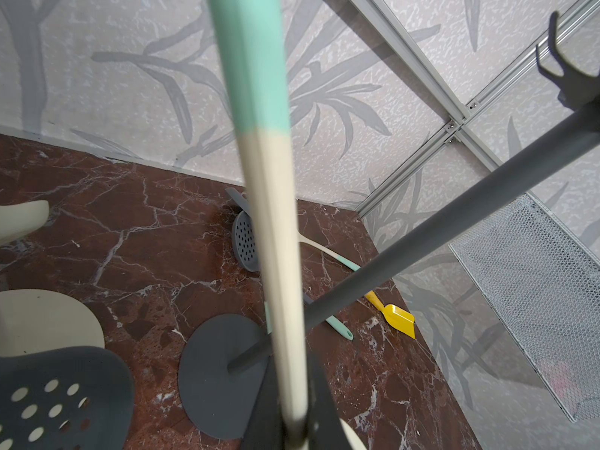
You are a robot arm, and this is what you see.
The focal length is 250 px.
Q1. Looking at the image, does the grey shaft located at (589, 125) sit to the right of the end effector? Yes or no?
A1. yes

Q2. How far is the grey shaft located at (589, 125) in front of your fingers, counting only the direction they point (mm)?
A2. 65 mm

